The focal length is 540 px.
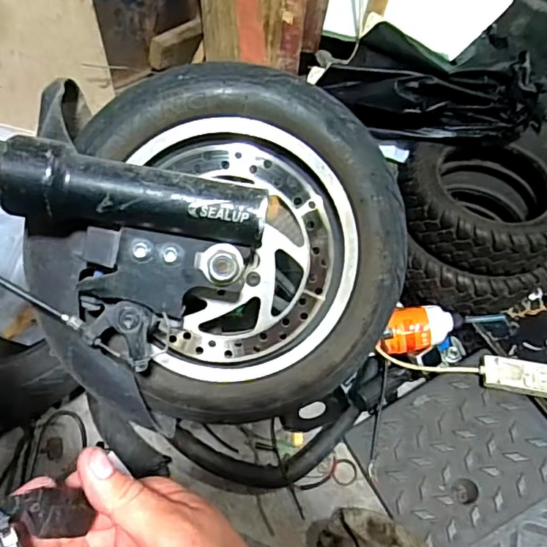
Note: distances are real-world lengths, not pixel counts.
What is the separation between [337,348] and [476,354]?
566mm

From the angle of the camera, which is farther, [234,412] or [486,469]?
[486,469]

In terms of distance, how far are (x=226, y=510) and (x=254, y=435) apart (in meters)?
0.11

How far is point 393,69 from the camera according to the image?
76.1 cm

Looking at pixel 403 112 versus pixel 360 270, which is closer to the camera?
pixel 360 270

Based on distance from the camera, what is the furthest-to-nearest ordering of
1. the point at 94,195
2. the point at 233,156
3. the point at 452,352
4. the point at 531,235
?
the point at 452,352
the point at 531,235
the point at 233,156
the point at 94,195

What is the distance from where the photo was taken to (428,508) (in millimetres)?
742

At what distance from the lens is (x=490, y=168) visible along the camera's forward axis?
897 mm

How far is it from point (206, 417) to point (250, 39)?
0.65 metres

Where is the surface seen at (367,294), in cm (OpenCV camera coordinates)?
(6.3, 1.4, 36.3)

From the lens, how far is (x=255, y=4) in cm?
84.4

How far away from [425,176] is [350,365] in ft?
1.62

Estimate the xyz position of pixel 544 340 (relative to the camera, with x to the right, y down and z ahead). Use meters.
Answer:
(0.417, 0.104, 0.841)

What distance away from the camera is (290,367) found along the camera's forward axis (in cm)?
36.8

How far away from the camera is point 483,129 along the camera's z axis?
814mm

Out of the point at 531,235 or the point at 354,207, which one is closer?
the point at 354,207

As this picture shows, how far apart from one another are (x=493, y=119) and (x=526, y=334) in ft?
1.08

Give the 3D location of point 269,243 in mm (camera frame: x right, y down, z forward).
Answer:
(-3, -19, 342)

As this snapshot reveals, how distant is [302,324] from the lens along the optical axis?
0.35 m

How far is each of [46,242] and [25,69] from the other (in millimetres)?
572

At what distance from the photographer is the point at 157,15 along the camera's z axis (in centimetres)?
85.3

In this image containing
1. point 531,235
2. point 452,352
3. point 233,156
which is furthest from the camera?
point 452,352

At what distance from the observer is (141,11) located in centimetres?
82.7
